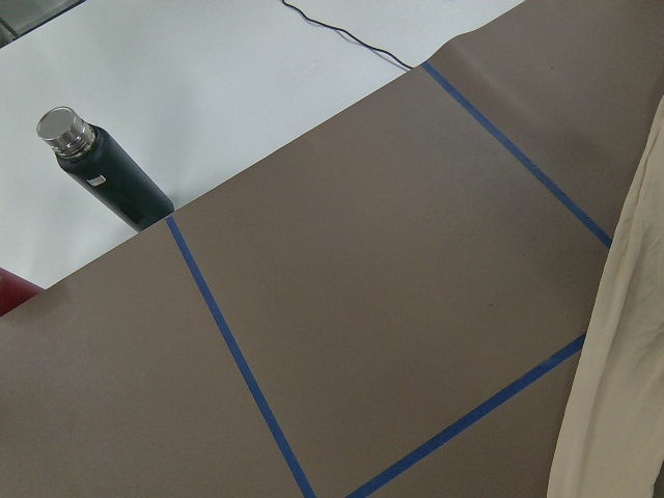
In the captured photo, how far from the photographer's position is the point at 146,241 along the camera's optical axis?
0.619m

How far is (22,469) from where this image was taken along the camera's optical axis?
1.715 ft

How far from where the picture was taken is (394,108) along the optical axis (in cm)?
63.8

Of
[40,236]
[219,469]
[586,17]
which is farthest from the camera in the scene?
[40,236]

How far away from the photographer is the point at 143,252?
613 mm

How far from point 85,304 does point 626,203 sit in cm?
64.2

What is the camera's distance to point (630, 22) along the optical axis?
63.3cm

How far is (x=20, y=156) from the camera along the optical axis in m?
0.866

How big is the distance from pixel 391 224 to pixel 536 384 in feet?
0.754

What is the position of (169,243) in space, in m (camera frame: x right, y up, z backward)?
(-0.207, 0.011, -0.612)

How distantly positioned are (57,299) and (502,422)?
1.768 feet

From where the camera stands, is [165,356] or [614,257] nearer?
[614,257]

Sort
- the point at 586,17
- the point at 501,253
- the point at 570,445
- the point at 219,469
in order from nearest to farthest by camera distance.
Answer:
the point at 570,445 → the point at 219,469 → the point at 501,253 → the point at 586,17

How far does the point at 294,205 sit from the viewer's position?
0.604 meters

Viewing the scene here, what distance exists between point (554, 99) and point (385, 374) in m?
0.402

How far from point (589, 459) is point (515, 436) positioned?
0.214 feet

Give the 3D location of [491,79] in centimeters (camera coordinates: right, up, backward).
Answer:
(20.8, 22.6, -63.2)

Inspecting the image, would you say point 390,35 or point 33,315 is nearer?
point 33,315

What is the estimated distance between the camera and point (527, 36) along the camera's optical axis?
0.651m

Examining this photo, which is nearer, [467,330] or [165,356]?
[467,330]

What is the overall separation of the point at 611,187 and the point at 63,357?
66.4 cm

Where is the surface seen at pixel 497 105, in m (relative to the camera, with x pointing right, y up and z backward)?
(0.210, 0.187, -0.614)

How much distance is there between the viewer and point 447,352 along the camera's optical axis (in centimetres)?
50.0
